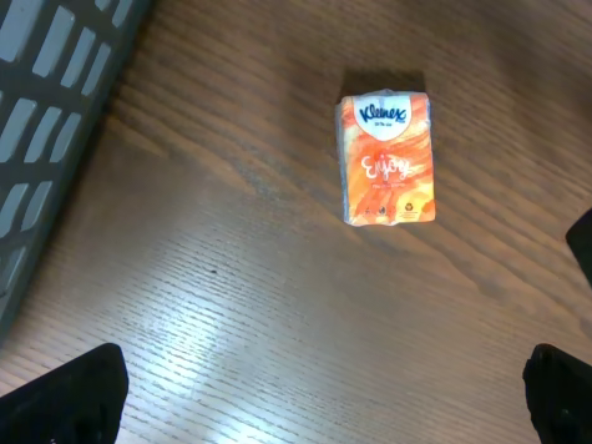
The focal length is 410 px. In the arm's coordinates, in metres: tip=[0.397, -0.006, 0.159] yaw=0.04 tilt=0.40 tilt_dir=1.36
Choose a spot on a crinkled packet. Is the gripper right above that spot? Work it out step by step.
Crinkled packet: at (381, 117)
Going straight down, the gripper lands at: (293, 260)
Gap right in the picture ≈ 0.048 m
Gap up in the picture ≈ 0.086 m
Picture right, in the arm's axes = (cos(yaw), sin(yaw)) = (cos(0.04), sin(0.04)) = (0.999, 0.040)
Picture up, in the arm's axes = (-sin(yaw), cos(yaw)) = (-0.040, 0.999)
Move = gap right * picture right + gap up * picture up = 0.048 * (0.999, 0.040) + 0.086 * (-0.040, 0.999) = (0.045, 0.088) m
New position = tip + move = (0.397, -0.006) + (0.045, 0.088) = (0.442, 0.082) m
Length of the move = sqrt(0.045^2 + 0.088^2) = 0.099 m
Lined up (within 0.02 m)? 0.099 >= 0.02, so no
